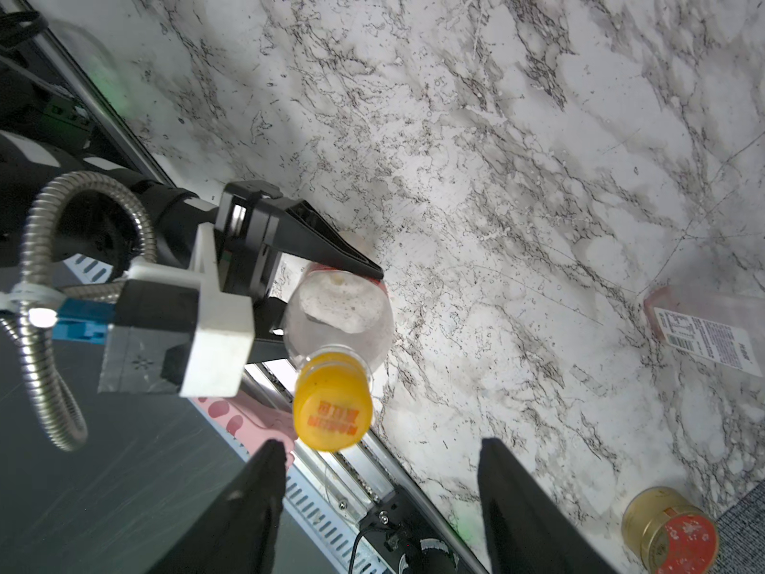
For the bottle at (757, 336) to get to the orange-yellow cap at (333, 403), it must be dragged across the image to the left.
Pushing the bottle at (757, 336) to the orange-yellow cap at (333, 403) moves it, in depth from the camera, closer
